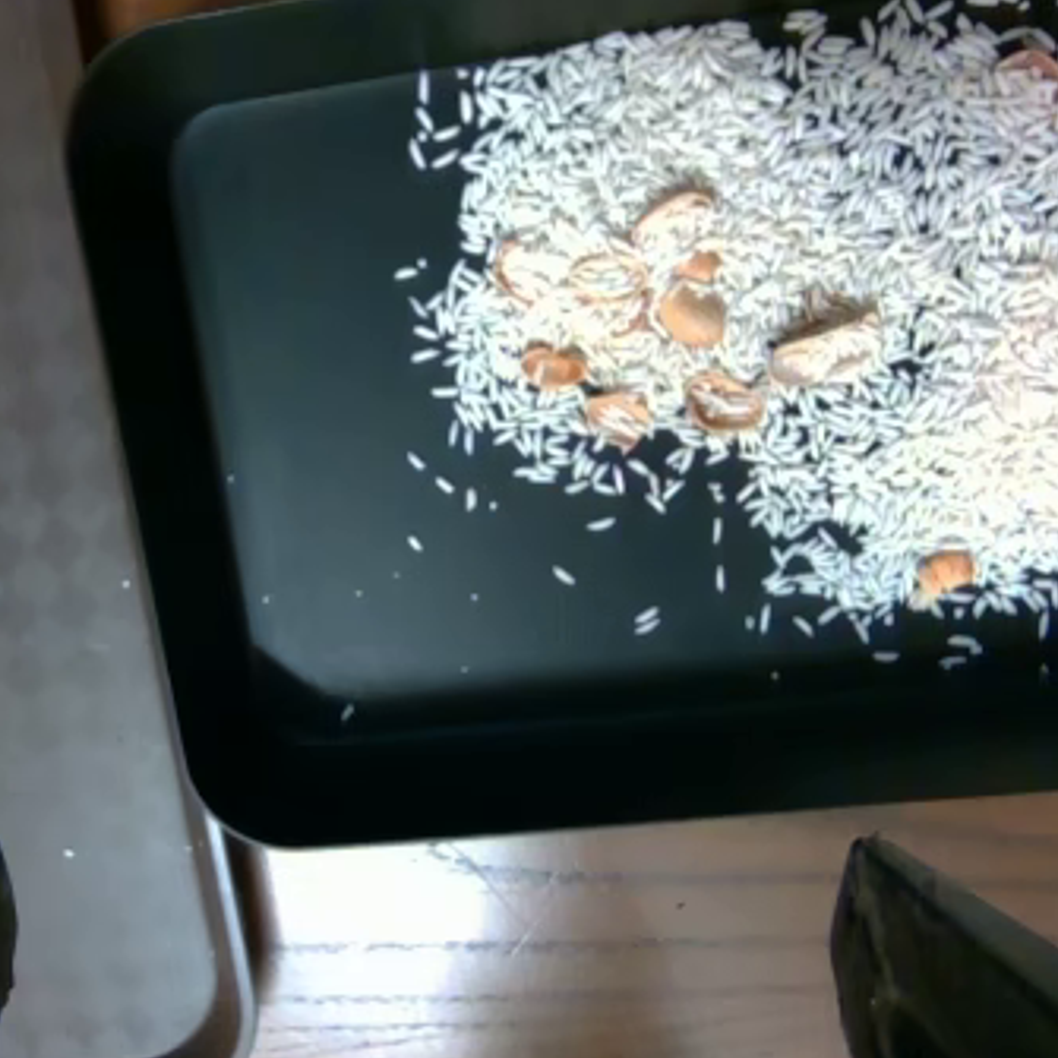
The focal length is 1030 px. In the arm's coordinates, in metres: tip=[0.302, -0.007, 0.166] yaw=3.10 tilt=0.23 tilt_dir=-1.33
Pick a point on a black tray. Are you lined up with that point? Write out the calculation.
Black tray: at (535, 718)
Spot straight below the gripper: (458, 544)
Error right in the picture: about 0.021 m
Error up in the picture: about -0.048 m
Picture right, in the arm's axes = (cos(yaw), sin(yaw)) = (cos(3.10), sin(3.10)) = (-0.999, 0.042)
Picture up, in the arm's axes = (-sin(yaw), cos(yaw)) = (-0.042, -0.999)
Move = error right * picture right + error up * picture up = 0.021 * (-0.999, 0.042) + (-0.048) * (-0.042, -0.999) = (-0.019, 0.049) m
New position = tip + move = (0.302, -0.007) + (-0.019, 0.049) = (0.283, 0.042) m
Distance to move = sqrt((-0.019)^2 + 0.049^2) = 0.053 m
Lined up (within 0.02 m)? 0.053 >= 0.02, so no
